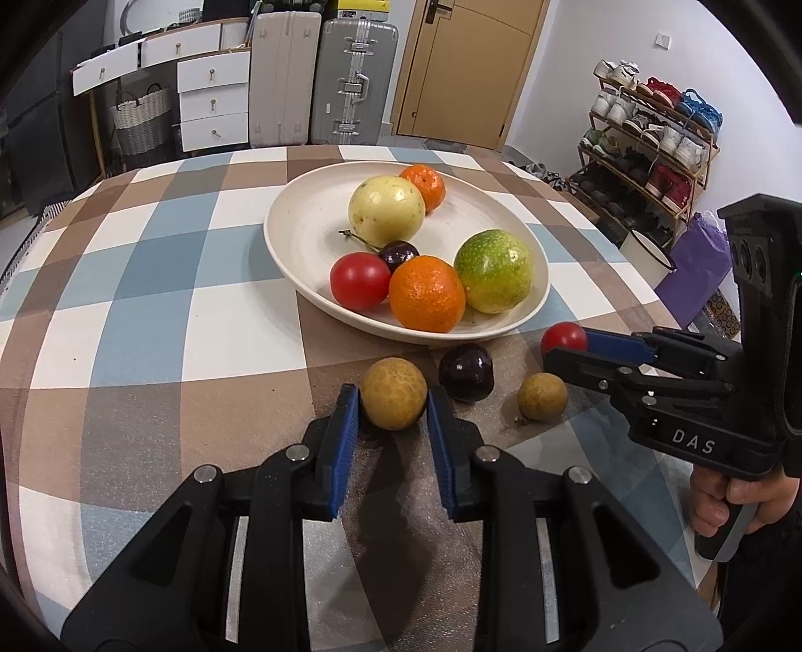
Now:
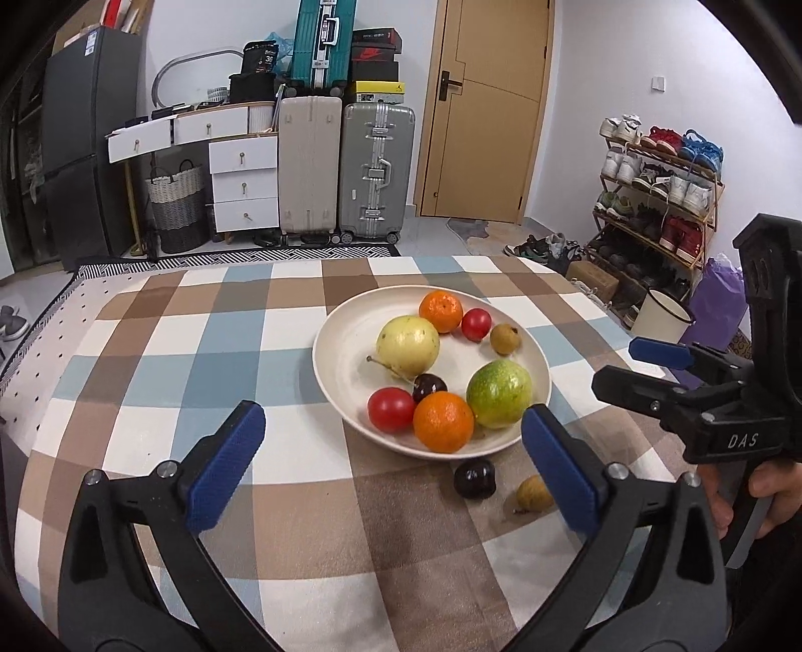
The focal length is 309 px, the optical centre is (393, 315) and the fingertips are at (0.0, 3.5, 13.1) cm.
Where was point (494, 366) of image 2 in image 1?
[490, 233]
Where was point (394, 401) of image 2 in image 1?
[364, 268]
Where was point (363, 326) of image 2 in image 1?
[328, 198]
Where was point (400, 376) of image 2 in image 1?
[373, 246]
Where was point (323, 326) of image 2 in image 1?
[280, 194]
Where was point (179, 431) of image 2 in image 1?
[108, 325]
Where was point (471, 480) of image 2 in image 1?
[462, 370]
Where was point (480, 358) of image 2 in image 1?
[471, 230]
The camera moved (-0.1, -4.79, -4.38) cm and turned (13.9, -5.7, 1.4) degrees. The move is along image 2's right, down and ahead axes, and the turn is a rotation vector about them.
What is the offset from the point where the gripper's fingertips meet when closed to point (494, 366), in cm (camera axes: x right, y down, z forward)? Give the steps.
Match in image 1: (490, 233)
Lens distortion: too large to triangulate
Depth by eye ~ 22.6 cm
Right of the camera ~ 7.8 cm
Down from the camera ~ 3.9 cm
From the fingertips = (right, down, depth) - fingertips = (7.8, 3.9, 22.6) - (0.0, 3.5, 13.1) = (7.8, 0.4, 9.5) cm
Between the fingers? no
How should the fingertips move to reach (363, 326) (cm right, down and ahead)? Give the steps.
Match in image 1: (328, 198)
Lens distortion: too large to triangulate
Depth by eye ~ 32.5 cm
Right of the camera = (x - centre x) * depth / focal length = (363 - 393) * 32.5 / 309 = -3.2 cm
Down from the camera = (y - centre y) * depth / focal length = (326 - 315) * 32.5 / 309 = 1.2 cm
From the fingertips = (right, down, depth) - fingertips = (-3.2, 1.2, 32.5) - (0.0, 3.5, 13.1) = (-3.2, -2.3, 19.4) cm
Between the fingers? no
